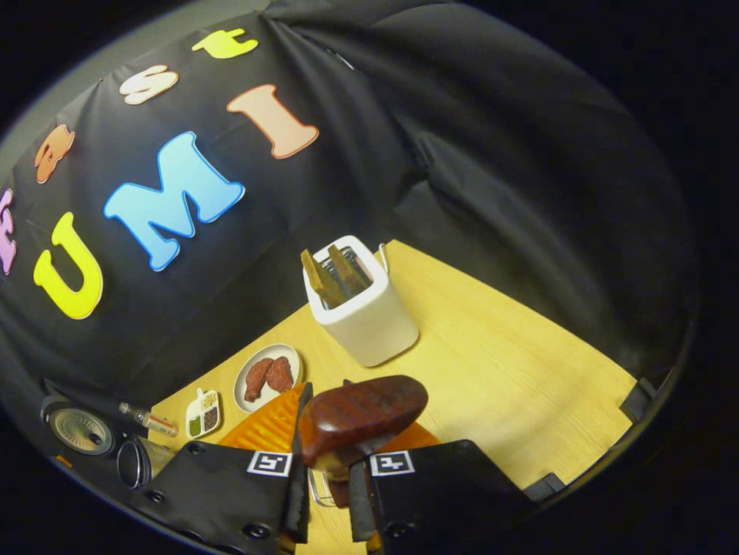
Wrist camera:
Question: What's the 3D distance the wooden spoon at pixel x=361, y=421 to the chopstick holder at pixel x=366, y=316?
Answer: 25.9 cm

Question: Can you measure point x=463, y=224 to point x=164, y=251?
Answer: 88.6 cm

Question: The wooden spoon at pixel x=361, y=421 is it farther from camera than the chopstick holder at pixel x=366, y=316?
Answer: no

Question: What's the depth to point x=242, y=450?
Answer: 5.7 cm

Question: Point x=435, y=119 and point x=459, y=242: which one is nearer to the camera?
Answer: point x=435, y=119

